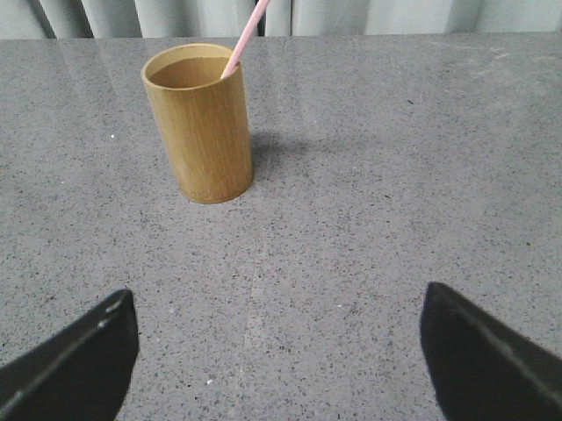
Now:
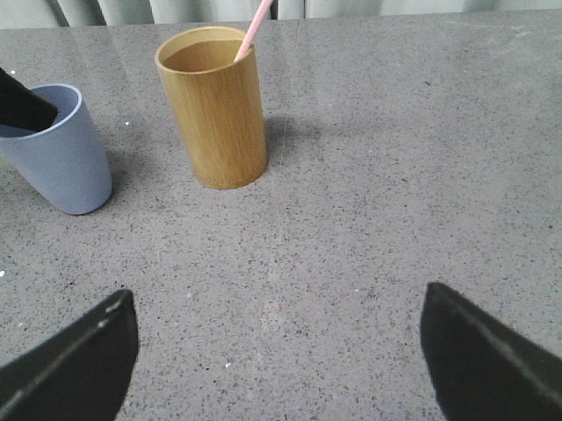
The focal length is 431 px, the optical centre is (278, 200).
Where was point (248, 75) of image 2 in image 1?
[235, 92]
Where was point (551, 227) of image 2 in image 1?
[528, 244]
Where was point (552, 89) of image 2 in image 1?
[530, 109]
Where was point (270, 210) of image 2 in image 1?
[254, 225]
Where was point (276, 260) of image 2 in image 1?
[260, 275]
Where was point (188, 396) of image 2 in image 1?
[169, 414]
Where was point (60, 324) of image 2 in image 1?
[39, 339]
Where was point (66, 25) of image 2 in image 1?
[52, 37]
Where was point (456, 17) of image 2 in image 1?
[438, 37]
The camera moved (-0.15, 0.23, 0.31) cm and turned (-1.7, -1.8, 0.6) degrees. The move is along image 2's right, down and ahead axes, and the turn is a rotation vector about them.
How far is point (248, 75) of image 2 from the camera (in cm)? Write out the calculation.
In image 1: (235, 92)
Lens distortion: small
Without the rotation = (235, 92) rotated by (1.7, 1.8, -0.6) degrees = (247, 79)
Disparity in y = 79 - 75 = 4 px, too small to triangulate
Estimated depth ≈ 35.2 cm
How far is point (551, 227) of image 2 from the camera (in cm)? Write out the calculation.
In image 1: (528, 244)
Lens distortion: small
Without the rotation = (528, 244) rotated by (1.7, 1.8, -0.6) degrees = (546, 229)
Disparity in x = 546 - 551 = -5 px, too small to triangulate
Estimated depth ≈ 36.6 cm
